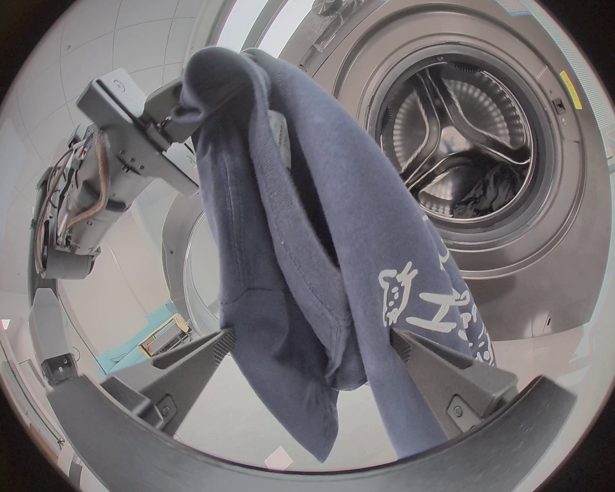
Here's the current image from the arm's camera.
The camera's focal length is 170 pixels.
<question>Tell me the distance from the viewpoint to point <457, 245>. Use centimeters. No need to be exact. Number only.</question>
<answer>23</answer>
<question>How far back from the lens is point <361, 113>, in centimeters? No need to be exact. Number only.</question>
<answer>23</answer>
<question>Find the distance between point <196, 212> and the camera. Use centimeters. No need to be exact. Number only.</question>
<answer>27</answer>
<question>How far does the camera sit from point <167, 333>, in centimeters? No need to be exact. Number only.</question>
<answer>181</answer>
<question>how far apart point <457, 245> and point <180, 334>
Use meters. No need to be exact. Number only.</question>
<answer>3.02</answer>
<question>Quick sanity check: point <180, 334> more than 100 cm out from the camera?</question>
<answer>Yes.</answer>
